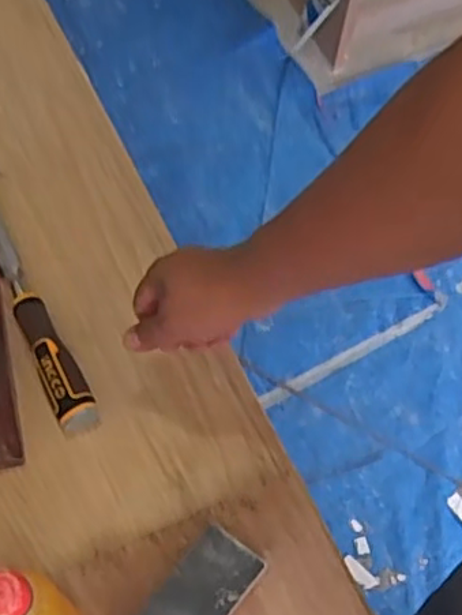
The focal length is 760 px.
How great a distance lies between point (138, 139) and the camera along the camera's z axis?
1.596 m

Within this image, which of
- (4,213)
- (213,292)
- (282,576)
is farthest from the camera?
(4,213)

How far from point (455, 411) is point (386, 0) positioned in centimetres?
81.2

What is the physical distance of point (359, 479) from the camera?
127.2cm

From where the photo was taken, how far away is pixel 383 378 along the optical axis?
138.9cm

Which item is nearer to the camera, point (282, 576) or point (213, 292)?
point (213, 292)

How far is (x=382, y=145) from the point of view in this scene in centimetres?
43.7

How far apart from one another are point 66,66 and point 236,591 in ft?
1.861

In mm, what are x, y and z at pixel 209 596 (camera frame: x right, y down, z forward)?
(-16, 229, 575)

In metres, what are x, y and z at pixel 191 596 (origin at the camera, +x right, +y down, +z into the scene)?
(-0.031, 0.228, 0.573)

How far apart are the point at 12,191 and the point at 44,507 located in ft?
1.052

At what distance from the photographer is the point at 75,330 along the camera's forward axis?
0.717m

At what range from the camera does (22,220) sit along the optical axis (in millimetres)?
764

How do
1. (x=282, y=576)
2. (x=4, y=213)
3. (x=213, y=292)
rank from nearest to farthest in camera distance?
1. (x=213, y=292)
2. (x=282, y=576)
3. (x=4, y=213)

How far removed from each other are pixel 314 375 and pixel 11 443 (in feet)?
2.646

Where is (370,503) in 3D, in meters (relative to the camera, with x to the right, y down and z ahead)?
(0.232, 0.326, 1.238)

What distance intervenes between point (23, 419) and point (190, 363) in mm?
158

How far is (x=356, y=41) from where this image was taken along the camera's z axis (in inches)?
66.50

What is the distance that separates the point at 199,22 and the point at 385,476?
39.43 inches

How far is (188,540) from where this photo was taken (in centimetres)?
61.4

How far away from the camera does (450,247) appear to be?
0.450 meters
